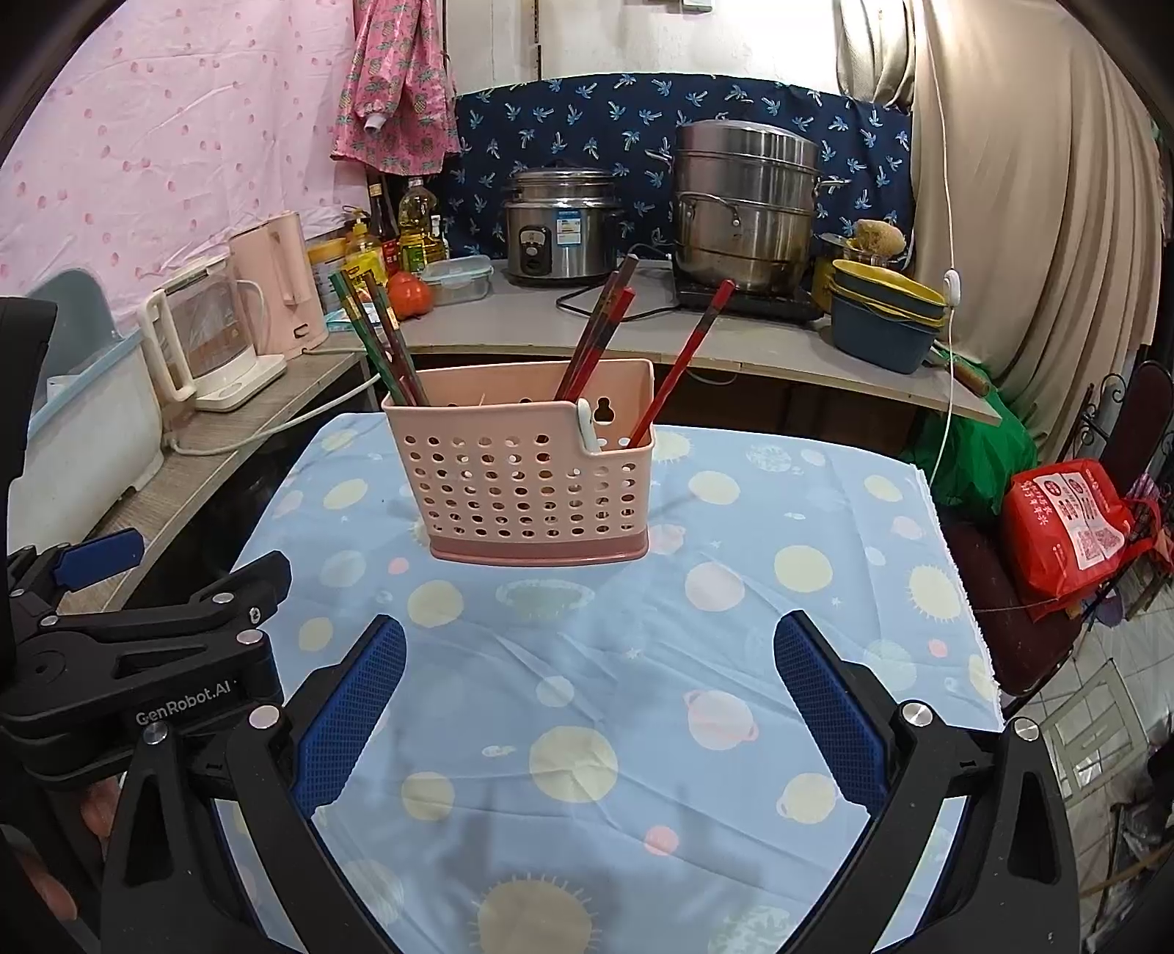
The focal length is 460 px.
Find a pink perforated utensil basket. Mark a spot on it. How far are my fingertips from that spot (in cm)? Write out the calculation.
Where the fingertips would meet: pixel (593, 619), depth ≈ 12.9 cm
Pink perforated utensil basket: pixel (507, 481), depth ≈ 31.5 cm
Forward = object depth - fingertip depth = 31.5 - 12.9 = 18.6 cm
Right of the fingertips ≈ -5.9 cm
Down from the fingertips ≈ -4.5 cm
Total distance = √(forward² + right² + down²) = √(18.6² + (-5.9)² + (-4.5)²) = 20.0 cm
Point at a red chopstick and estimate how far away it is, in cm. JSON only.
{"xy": [625, 296], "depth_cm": 22.9}
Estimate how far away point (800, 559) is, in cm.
35.8
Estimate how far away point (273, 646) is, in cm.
29.4
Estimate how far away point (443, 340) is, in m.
0.687
